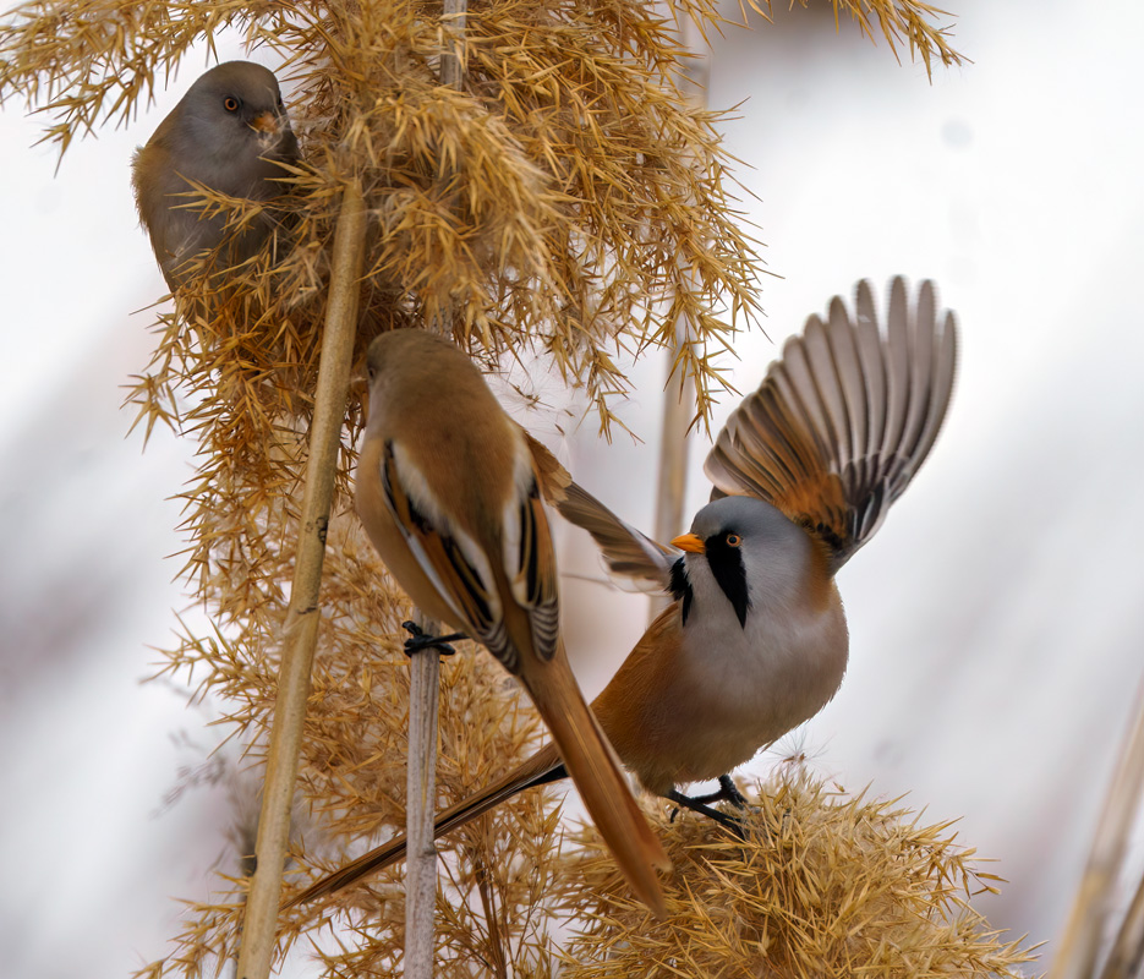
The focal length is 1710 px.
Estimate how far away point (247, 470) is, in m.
0.35
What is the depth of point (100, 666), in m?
0.47
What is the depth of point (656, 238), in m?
0.35
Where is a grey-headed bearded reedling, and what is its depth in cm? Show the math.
Location: (754, 557)
Edges: (304, 900), (935, 302)
Apparent size = sqrt((935 - 304)^2 + (900 - 302)^2) = 869 px
Physical size: about 19.0 cm
Distance = focal length * physical size / apparent size = 1710 * 19.0 / 869 = 37.4 cm
